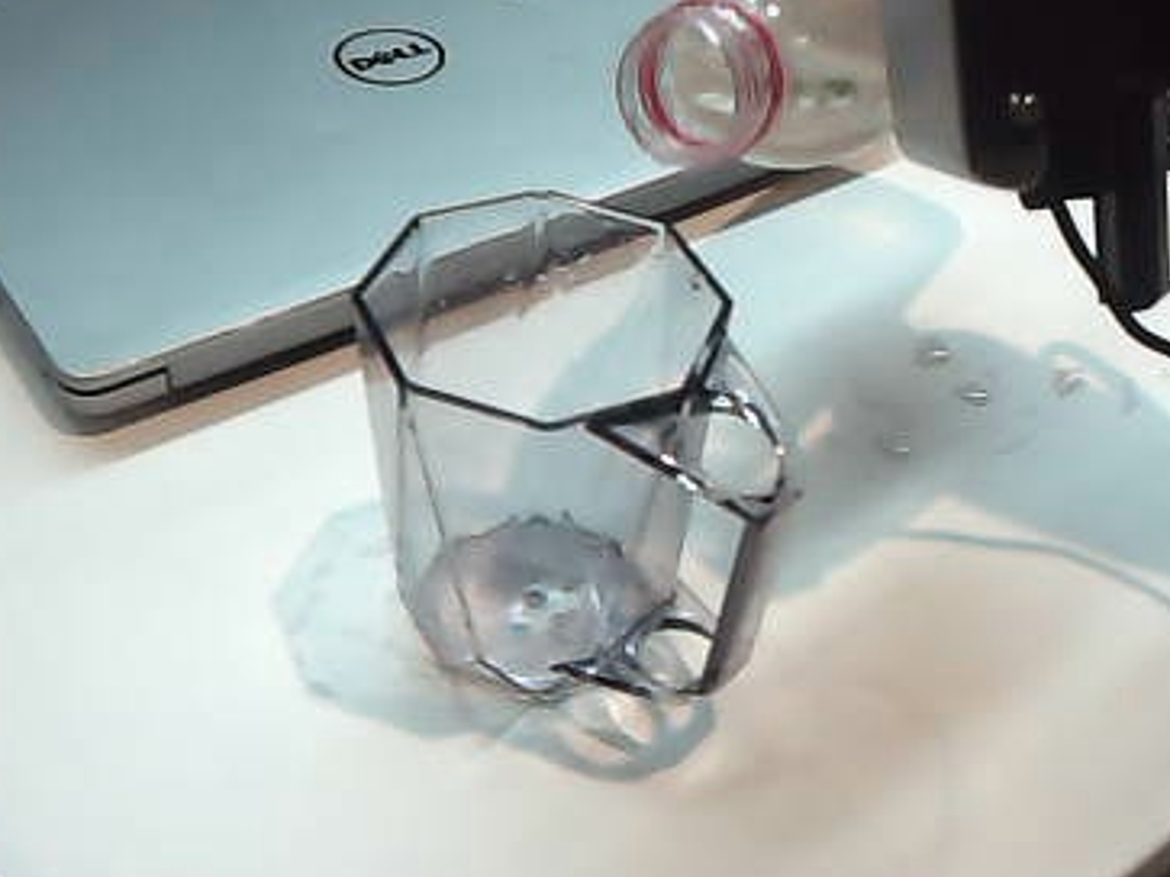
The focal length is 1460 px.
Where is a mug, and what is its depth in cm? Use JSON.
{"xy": [562, 449], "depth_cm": 29.3}
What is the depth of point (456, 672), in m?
0.368
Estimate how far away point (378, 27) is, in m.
0.551
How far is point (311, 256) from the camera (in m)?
0.448
